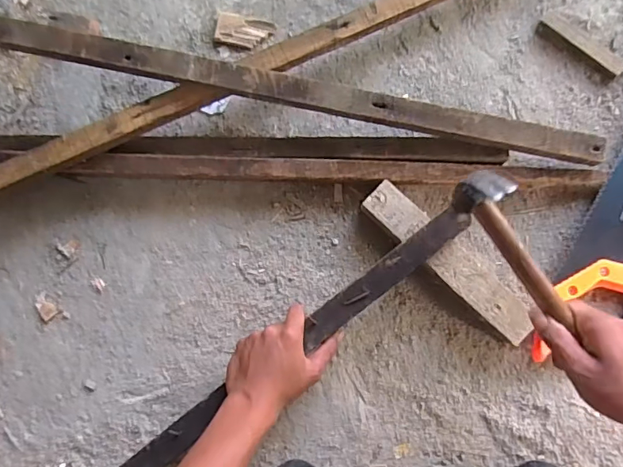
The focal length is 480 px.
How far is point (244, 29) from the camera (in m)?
0.640
